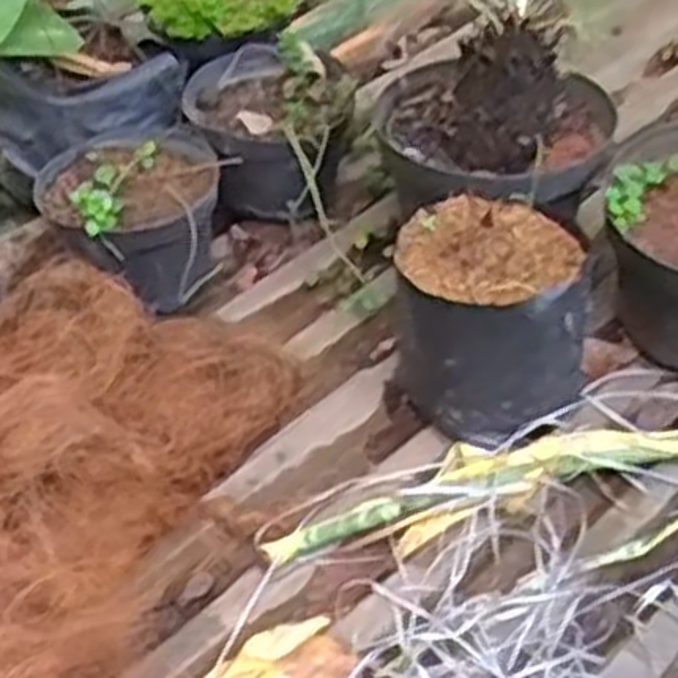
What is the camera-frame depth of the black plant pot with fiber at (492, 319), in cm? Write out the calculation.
Edge pixels: (487, 198), (487, 447)
Actual size across the view: about 21.3 cm
Size in the image = 447 - 198 = 249 px
Focal length: about 1180 px
Depth = focal length * actual size / size in the image = 1180 * 21.3 / 249 = 100.9 cm
